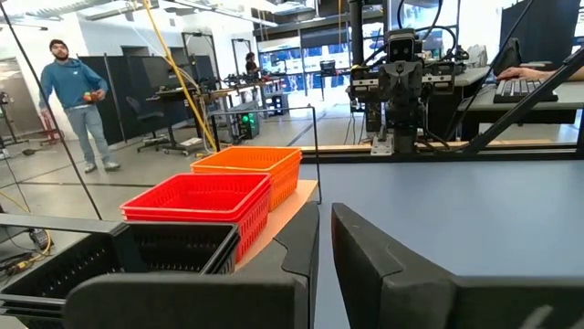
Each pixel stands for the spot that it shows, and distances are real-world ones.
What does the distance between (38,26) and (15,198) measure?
117.16 inches

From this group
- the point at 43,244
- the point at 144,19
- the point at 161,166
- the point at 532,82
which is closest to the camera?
the point at 532,82

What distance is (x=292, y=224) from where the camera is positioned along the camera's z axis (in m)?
0.085

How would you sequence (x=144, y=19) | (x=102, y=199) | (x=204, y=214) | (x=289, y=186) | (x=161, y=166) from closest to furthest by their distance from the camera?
(x=204, y=214)
(x=289, y=186)
(x=102, y=199)
(x=161, y=166)
(x=144, y=19)

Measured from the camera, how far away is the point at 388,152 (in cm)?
73.6

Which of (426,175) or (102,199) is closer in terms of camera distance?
(426,175)

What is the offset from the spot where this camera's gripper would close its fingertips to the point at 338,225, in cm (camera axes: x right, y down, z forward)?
(0.3, -0.2, -2.2)

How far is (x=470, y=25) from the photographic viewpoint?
4.689 meters

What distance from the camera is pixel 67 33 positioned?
4.579 meters

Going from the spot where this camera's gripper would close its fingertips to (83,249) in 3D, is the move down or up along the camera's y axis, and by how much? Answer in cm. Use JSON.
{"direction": "down", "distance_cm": 5.8}

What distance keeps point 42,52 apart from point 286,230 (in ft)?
20.735

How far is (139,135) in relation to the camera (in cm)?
488.5

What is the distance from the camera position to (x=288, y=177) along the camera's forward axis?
46.6 cm

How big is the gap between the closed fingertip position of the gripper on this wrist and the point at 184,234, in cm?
22.8

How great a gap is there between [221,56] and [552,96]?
4.985 metres

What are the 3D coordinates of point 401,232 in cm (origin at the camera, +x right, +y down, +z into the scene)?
(16.0, 9.8, 44.2)

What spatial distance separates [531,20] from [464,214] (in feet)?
13.800

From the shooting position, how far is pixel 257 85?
4.929 m

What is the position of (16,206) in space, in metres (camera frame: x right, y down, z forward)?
(-2.781, 0.388, 2.929)

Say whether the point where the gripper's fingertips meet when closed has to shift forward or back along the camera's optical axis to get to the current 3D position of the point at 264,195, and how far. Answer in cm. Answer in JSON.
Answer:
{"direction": "forward", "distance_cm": 27.3}

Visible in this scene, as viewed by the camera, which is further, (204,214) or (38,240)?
(38,240)

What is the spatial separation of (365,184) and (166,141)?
4.624m

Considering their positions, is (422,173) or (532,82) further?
(532,82)

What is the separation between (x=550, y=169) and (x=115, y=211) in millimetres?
2995

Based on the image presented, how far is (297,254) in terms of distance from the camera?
67mm

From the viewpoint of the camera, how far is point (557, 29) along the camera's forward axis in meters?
3.127

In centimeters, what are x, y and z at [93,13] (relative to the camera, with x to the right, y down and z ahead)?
(-314.0, -240.4, 456.4)
